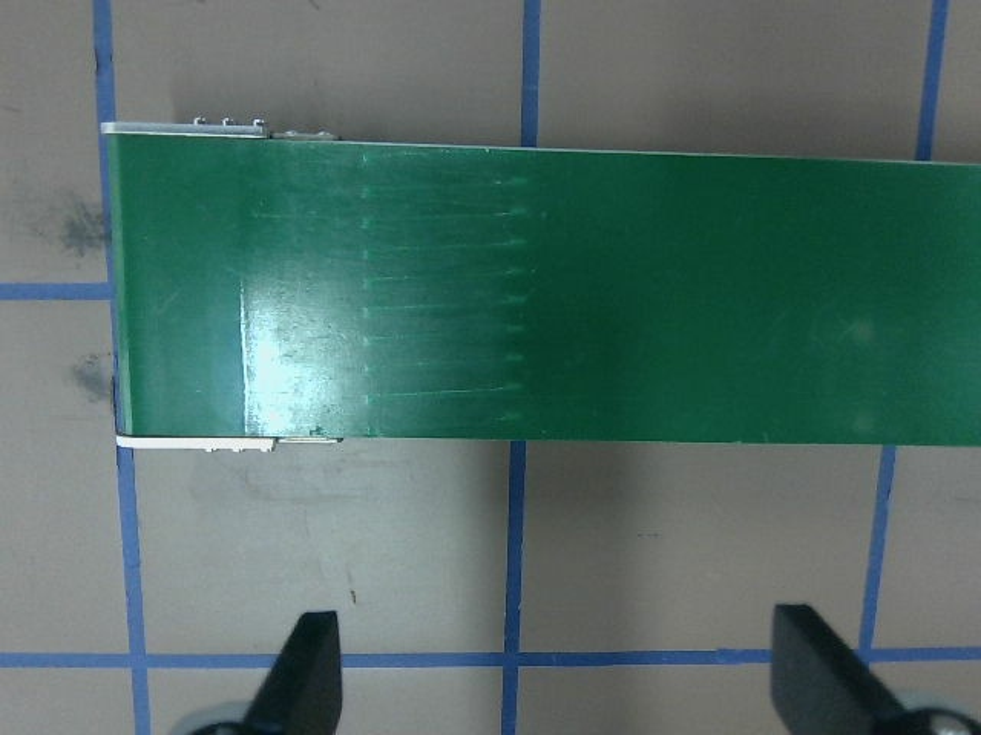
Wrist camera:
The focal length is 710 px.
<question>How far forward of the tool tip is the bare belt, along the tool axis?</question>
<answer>22cm ahead.</answer>
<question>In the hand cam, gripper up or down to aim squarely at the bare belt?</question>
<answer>It has to go up to point at the bare belt.</answer>
